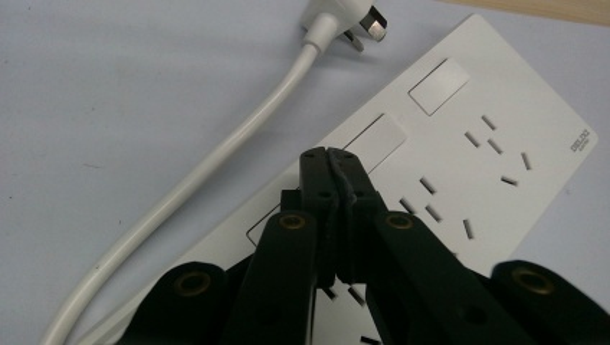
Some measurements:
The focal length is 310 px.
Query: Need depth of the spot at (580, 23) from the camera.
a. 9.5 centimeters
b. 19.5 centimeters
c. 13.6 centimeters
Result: b
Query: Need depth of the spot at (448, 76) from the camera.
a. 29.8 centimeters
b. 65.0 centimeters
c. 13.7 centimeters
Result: c
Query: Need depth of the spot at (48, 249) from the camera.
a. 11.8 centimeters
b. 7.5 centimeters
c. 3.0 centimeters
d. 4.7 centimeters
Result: a
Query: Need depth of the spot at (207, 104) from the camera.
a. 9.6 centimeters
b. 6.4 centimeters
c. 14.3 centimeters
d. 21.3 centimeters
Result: c
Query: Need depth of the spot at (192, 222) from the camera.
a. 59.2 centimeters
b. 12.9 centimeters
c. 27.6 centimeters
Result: b
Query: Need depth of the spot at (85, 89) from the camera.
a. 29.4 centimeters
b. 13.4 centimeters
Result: b
